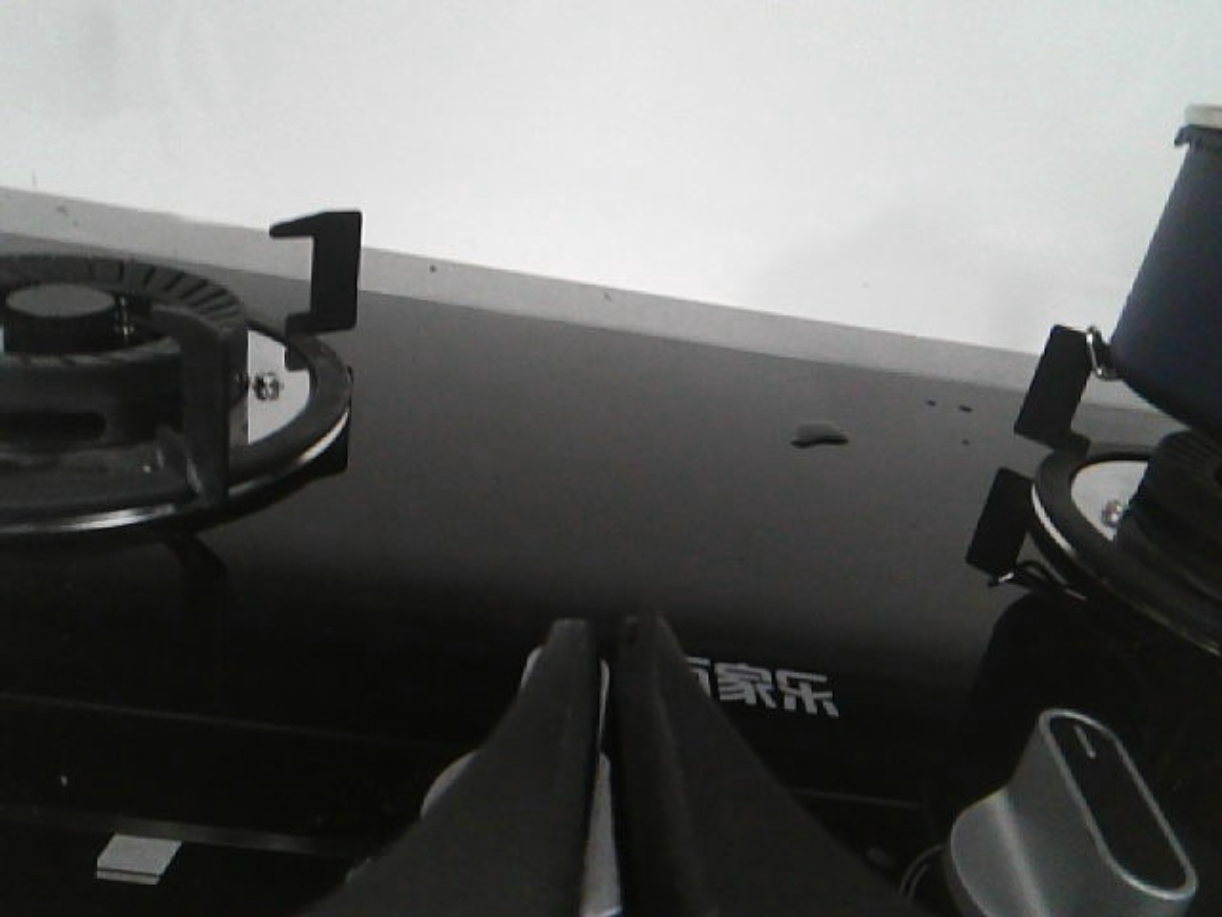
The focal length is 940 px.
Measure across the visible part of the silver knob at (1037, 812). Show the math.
Actual size ≈ 4.1 cm
Edge pixels: (961, 812), (1161, 812)
Size in the image = 1161 − 961 = 200 px
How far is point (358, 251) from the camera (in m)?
0.376
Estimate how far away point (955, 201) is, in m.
0.555
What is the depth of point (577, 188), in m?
0.547
